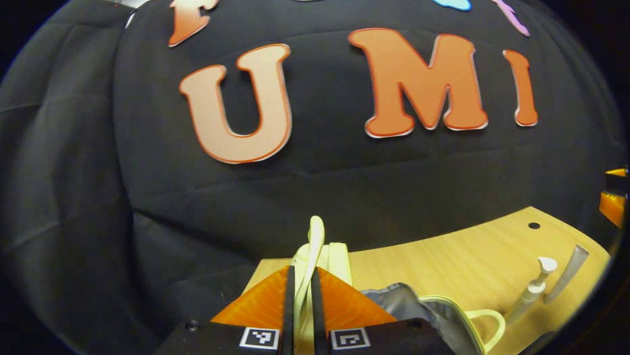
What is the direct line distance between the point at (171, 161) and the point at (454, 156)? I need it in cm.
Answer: approximately 86.9 centimeters
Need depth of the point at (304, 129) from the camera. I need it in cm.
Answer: approximately 53.8 centimeters
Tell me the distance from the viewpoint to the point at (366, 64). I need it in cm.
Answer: approximately 47.8 centimeters
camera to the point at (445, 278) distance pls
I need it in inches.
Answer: approximately 17.0 inches
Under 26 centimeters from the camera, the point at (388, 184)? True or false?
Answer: false
